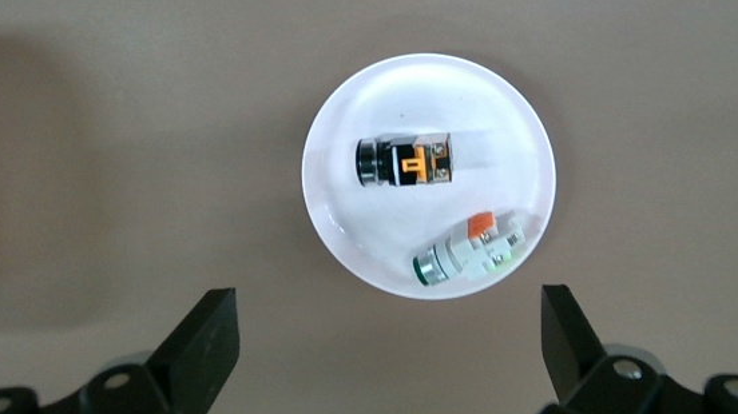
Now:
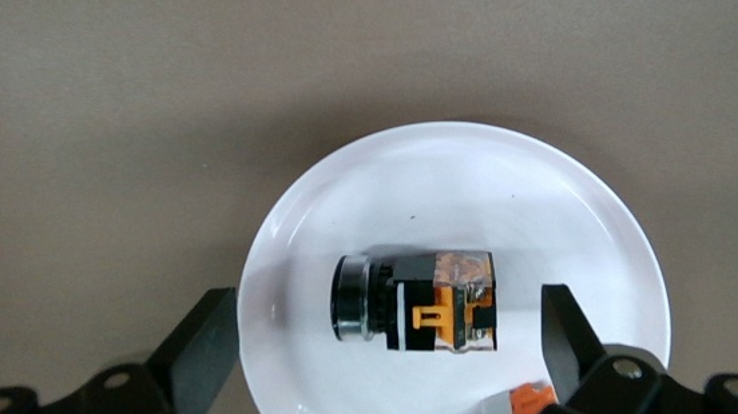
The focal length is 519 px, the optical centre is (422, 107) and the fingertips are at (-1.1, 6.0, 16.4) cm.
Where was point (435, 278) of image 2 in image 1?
[414, 143]
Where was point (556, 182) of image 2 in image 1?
[486, 88]
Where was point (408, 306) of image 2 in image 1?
[399, 159]
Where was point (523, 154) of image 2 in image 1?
[466, 72]
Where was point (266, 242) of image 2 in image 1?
[316, 134]
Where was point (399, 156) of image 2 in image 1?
[391, 78]
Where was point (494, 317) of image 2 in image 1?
[448, 163]
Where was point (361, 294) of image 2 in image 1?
[373, 158]
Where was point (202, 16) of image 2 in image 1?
[265, 2]
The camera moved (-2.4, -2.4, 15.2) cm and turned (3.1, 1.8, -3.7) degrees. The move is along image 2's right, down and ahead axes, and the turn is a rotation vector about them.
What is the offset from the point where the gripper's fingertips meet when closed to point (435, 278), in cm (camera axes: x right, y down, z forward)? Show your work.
Same point in image 1: (414, 143)
Lens distortion: small
Corrected for the turn = (414, 143) rotated by (-3.1, -1.8, 3.7) degrees = (394, 170)
Shift in y = 170 - 278 = -108 px
Pixels from centre = 170 - 107 = 63 px
Depth = (focal length · move down - pixels from centre · move ahead) / shift = (519 · (-2.4) - 63 · 15.2) / (-108) = (-1245.6 - 957.6) / (-108) = -2203.2 / (-108) = 20.4 cm
Right of the camera = (x - centre x) · depth / focal length = (435 - 422) · 20.4 / 519 = 0.5 cm
Down from the camera = (y - centre y) · depth / focal length = (278 - 107) · 20.4 / 519 = 6.7 cm
From the fingertips = (right, down, depth) - fingertips = (0.5, 6.7, 20.4) - (-1.1, 6.0, 16.4) = (1.6, 0.7, 4.0) cm
Between the fingers? no
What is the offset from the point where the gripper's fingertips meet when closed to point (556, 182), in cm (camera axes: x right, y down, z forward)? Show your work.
Same point in image 1: (486, 88)
Lens distortion: small
Corrected for the turn = (486, 88) rotated by (-3.1, -1.8, 3.7) degrees = (470, 120)
Shift in x = 470 - 556 = -86 px
Pixels from centre = 470 - 422 = 48 px
Depth = (focal length · move right - pixels from centre · move ahead) / shift = (519 · (-2.4) - 48 · 15.2) / (-86) = (-1245.6 - 729.6) / (-86) = -1975.2 / (-86) = 23.0 cm
Right of the camera = (x - centre x) · depth / focal length = (556 - 422) · 23.0 / 519 = 5.9 cm
Down from the camera = (y - centre y) · depth / focal length = (182 - 107) · 23.0 / 519 = 3.3 cm
From the fingertips = (right, down, depth) - fingertips = (5.9, 3.3, 23.0) - (-1.1, 6.0, 16.4) = (7.0, -2.7, 6.6) cm
Between the fingers? no
